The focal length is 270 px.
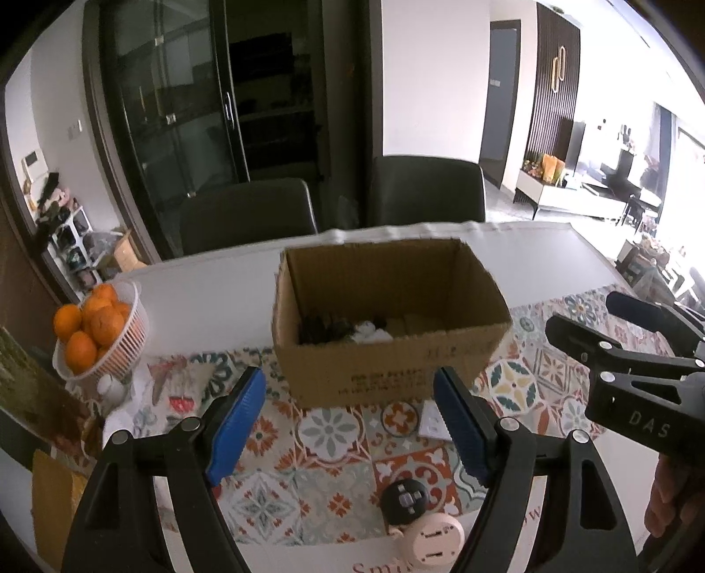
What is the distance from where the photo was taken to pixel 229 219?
0.616 metres

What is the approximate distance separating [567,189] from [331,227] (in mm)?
2363

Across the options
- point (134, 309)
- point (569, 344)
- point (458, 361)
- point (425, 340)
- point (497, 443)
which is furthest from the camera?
point (134, 309)

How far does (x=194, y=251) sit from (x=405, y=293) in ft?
1.864

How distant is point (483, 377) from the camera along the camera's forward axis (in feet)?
1.161

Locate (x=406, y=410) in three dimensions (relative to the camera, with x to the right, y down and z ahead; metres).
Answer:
(0.076, 0.145, 0.331)

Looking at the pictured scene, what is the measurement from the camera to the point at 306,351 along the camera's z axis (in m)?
0.227

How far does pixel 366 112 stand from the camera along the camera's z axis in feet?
3.763

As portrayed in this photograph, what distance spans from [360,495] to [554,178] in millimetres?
2870

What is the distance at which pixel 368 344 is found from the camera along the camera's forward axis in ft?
0.739

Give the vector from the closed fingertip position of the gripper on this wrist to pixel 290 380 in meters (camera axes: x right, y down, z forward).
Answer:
(-0.061, 0.048, 0.137)

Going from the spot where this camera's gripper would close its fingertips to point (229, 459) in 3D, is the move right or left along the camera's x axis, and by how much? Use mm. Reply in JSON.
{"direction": "left", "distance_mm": 39}

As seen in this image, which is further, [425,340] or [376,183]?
[376,183]

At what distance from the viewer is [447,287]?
387 mm

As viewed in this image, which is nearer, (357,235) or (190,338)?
(190,338)

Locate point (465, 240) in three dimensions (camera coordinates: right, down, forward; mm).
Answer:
(275, -141, 593)

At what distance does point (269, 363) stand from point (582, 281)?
2.360 ft

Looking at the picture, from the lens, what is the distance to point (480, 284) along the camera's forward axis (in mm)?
298

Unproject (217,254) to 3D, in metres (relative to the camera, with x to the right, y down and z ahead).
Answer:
(-0.317, -0.107, 0.590)

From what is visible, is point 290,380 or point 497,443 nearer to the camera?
point 497,443

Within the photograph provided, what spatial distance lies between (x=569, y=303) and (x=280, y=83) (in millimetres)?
2863

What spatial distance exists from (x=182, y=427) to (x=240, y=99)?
3005 millimetres

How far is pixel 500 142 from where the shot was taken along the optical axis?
257.9 centimetres

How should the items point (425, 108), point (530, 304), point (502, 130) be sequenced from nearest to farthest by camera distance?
point (530, 304) → point (425, 108) → point (502, 130)

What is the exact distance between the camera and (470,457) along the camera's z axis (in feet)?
0.227

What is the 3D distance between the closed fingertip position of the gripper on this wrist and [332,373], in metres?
0.133

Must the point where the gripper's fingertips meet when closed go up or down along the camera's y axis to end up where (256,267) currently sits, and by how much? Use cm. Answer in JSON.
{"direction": "up", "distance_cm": 10.3}
